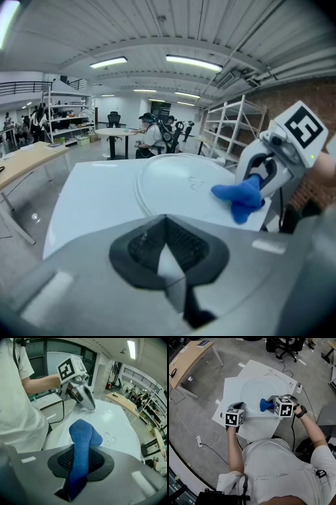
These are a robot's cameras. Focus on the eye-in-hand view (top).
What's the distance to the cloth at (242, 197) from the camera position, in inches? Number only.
4.6
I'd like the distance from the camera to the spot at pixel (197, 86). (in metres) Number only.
3.473
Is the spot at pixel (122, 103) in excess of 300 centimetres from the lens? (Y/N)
Y
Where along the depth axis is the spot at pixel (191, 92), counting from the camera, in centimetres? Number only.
416.1
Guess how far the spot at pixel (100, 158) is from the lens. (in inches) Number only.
88.8
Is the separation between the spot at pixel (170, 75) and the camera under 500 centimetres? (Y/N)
Y
